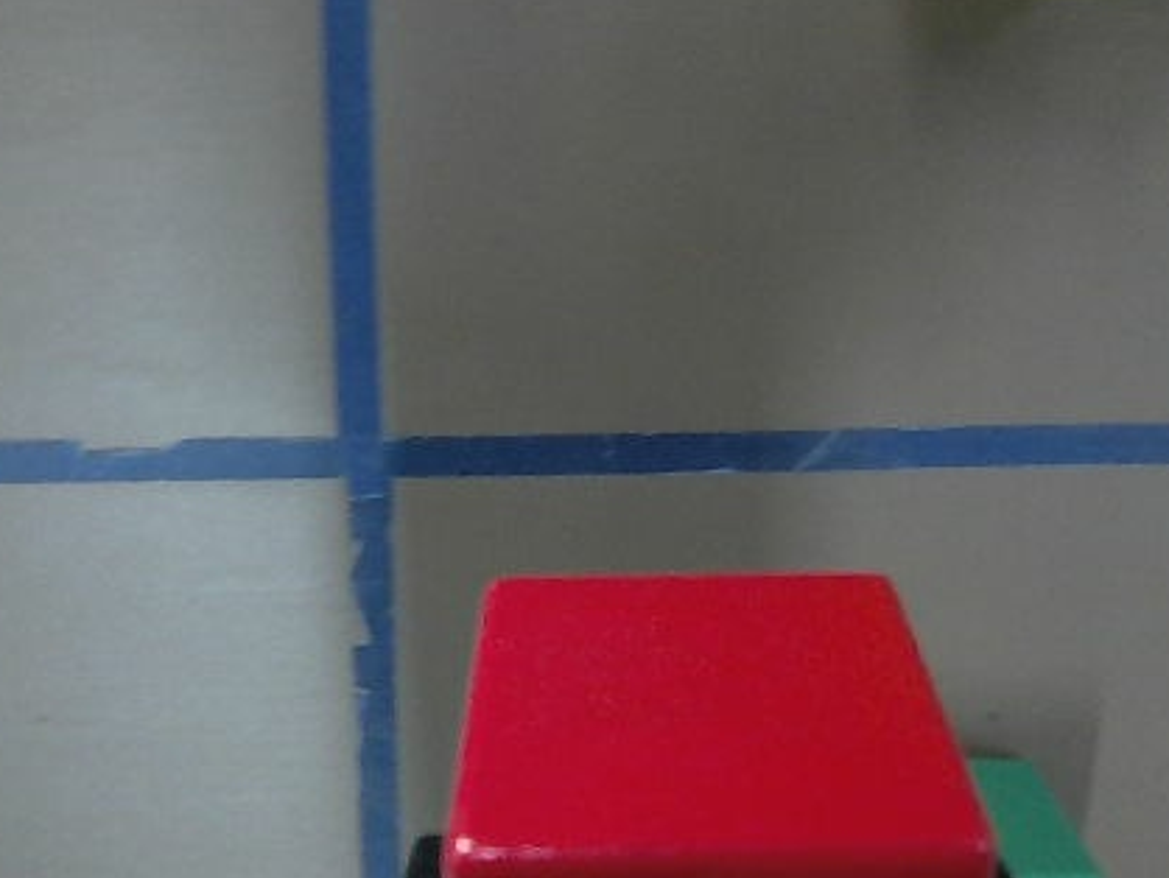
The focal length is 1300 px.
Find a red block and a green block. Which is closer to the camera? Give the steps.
Red block: at (717, 865), depth: about 11.7 cm
Green block: at (1047, 857), depth: about 28.4 cm
Comparison: 11.7 < 28.4
Answer: red block
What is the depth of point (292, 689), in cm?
31.1
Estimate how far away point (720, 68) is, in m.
0.27
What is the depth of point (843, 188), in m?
0.28
